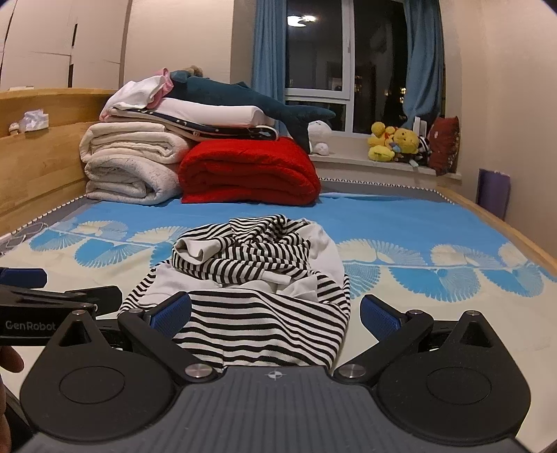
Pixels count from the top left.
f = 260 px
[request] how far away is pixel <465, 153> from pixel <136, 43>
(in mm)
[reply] 2266
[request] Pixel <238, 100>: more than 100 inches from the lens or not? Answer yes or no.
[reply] no
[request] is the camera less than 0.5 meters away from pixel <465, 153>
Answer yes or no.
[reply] no
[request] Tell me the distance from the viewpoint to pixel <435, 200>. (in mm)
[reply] 1169
